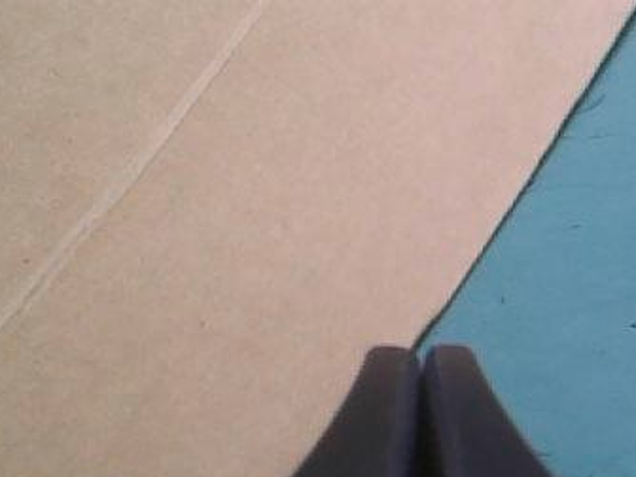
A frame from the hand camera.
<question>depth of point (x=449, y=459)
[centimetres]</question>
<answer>9.2 centimetres</answer>
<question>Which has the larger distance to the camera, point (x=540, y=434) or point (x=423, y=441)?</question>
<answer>point (x=540, y=434)</answer>
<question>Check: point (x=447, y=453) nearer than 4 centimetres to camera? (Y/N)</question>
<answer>N</answer>
